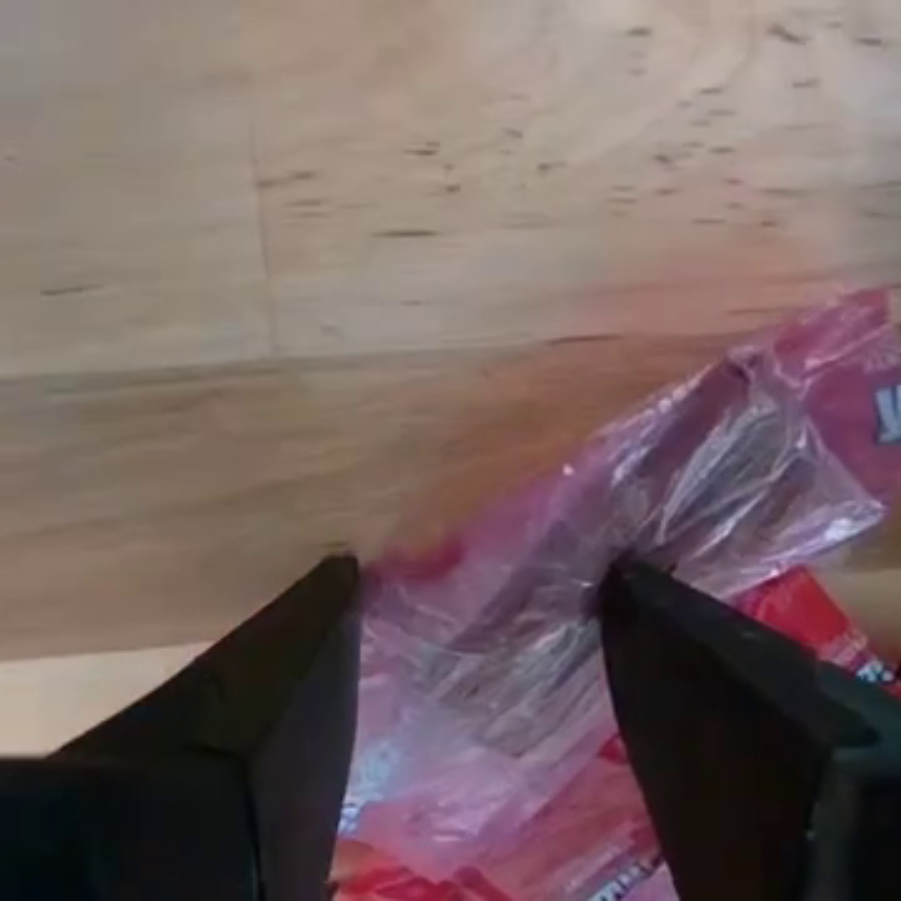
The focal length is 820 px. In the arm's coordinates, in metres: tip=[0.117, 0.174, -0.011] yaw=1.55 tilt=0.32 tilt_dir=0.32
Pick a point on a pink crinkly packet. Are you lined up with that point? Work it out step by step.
Pink crinkly packet: pixel (649, 539)
Spot straight below the gripper: (495, 592)
Error right in the picture ~ 0.020 m
Error up in the picture ~ 0.008 m
Picture right, in the arm's axes = (cos(yaw), sin(yaw)) = (cos(1.55), sin(1.55)) = (0.021, 1.000)
Picture up, in the arm's axes = (-sin(yaw), cos(yaw)) = (-1.000, 0.021)
Move = error right * picture right + error up * picture up = 0.020 * (0.021, 1.000) + 0.008 * (-1.000, 0.021) = (-0.008, 0.020) m
New position = tip + move = (0.117, 0.174) + (-0.008, 0.020) = (0.109, 0.194) m
Distance to move = sqrt((-0.008)**2 + 0.020**2) = 0.022 m
Lined up (within 0.02 m)? 0.022 >= 0.02, so no
